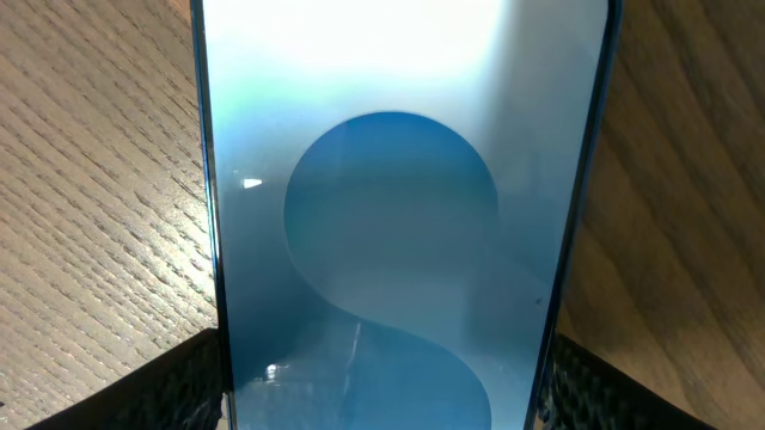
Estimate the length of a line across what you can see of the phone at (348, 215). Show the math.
Actual size ≈ 7.9 cm
Edges: (209, 215), (576, 215)
Size in the image = 576 - 209 = 367 px
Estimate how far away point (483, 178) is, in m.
0.079
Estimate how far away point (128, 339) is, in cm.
9.9
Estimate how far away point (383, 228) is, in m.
0.082
